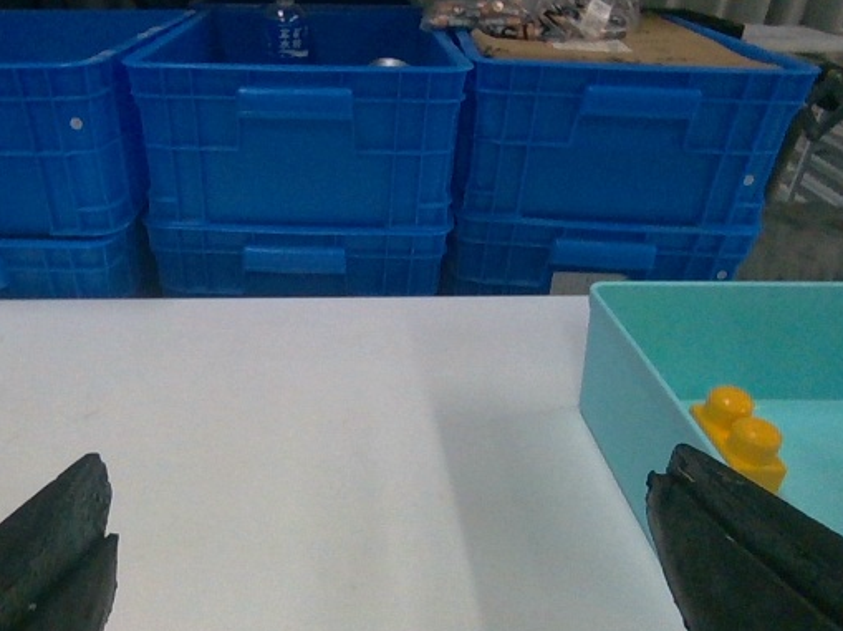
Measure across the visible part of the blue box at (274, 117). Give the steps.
Physical size ≈ 29.0 cm
Endpoints: (142, 116), (455, 119)
Size in pixels = √((455 - 142)² + (119 - 116)²) = 313 px
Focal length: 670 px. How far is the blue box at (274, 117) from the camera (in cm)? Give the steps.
Distance from the camera = focal length · physical size / size in pixels = 670 · 29.0 / 313 = 62.1 cm
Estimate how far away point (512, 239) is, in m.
0.711
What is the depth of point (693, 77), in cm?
61.8
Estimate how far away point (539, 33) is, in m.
0.786
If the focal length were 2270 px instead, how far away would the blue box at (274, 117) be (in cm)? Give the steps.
Distance from the camera = focal length · physical size / size in pixels = 2270 · 29.0 / 313 = 210.3 cm
